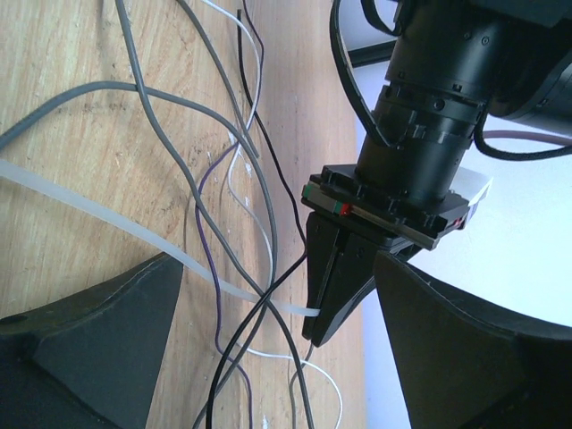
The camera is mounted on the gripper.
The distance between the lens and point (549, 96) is 18.2 cm.
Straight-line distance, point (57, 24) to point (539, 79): 21.6 cm.
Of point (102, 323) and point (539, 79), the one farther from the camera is point (539, 79).
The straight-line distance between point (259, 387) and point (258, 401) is 0.9 cm.
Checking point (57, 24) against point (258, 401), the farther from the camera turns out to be point (258, 401).
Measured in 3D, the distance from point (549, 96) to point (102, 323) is 22.4 cm.
